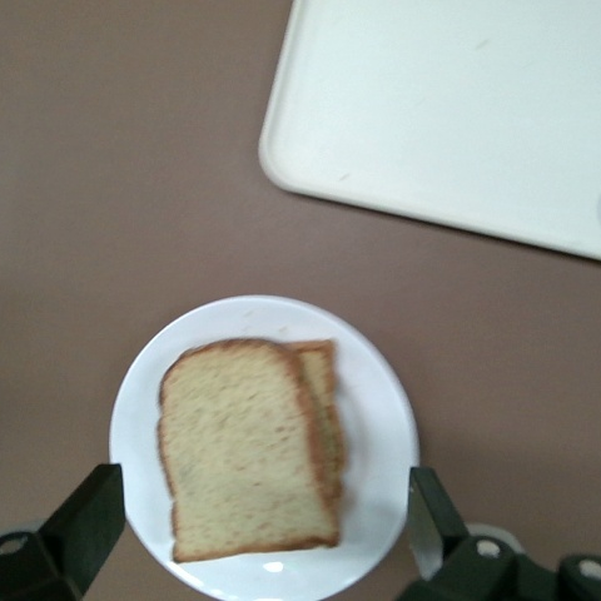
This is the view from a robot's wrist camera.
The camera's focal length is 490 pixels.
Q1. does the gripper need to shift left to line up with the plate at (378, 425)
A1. no

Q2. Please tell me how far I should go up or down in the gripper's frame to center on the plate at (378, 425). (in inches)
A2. down by 1.7 in

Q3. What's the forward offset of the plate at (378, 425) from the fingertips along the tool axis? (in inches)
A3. roughly 6.5 in

